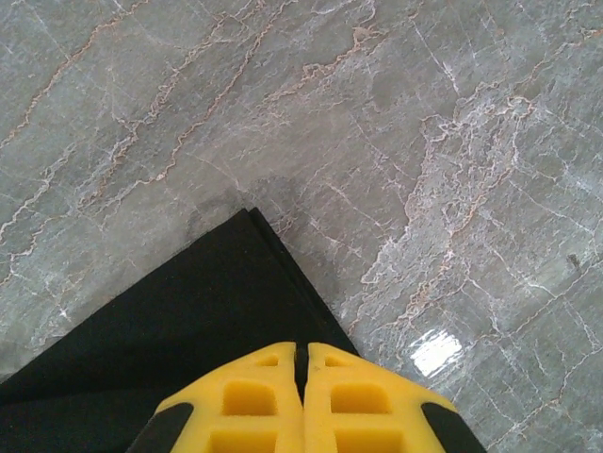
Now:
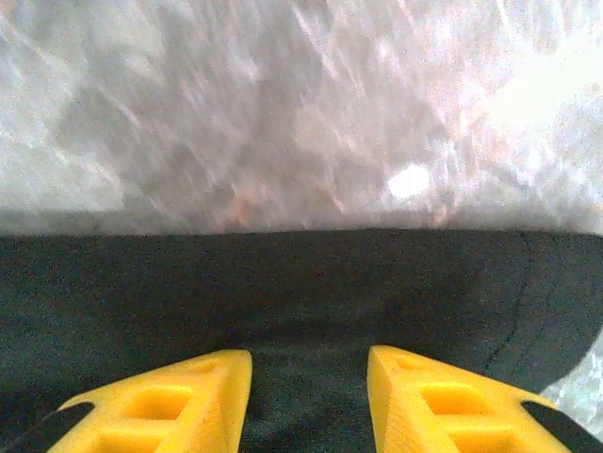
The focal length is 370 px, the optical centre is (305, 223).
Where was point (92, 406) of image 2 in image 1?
on the gripper
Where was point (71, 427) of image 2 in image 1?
on the gripper
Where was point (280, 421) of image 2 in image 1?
out of view
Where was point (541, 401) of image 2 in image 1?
on the gripper
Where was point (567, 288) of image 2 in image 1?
out of view
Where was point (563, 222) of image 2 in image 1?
out of view
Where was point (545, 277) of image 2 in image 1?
out of view
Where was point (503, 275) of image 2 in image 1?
out of view
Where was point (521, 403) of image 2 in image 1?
on the gripper
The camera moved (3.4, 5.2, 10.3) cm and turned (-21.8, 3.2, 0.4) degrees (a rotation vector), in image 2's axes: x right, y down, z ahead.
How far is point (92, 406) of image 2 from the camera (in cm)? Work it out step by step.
In image 1: it moves with the camera, so can't triangulate
Estimated depth ≈ 6.3 cm
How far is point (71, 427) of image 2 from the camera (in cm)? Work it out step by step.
In image 1: it moves with the camera, so can't triangulate
Estimated depth ≈ 5.7 cm
